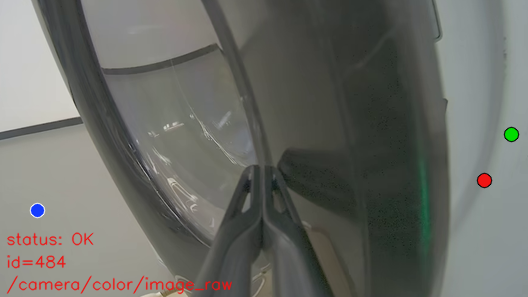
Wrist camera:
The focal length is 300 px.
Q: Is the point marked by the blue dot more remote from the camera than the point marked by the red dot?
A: yes
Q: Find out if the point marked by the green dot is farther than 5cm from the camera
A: yes
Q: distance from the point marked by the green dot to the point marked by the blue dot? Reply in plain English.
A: Roughly 106.2cm in a straight line.
